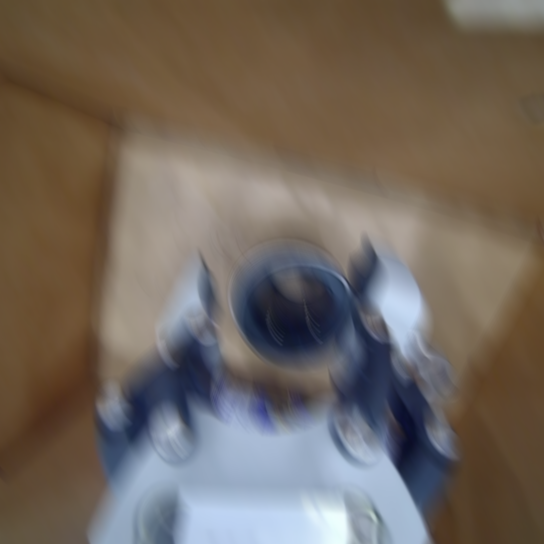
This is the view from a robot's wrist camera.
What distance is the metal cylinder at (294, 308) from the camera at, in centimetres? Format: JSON {"result_cm": 12.8}
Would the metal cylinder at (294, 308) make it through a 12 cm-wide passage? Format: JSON {"result": true}
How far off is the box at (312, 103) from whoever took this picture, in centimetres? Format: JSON {"result_cm": 6.7}
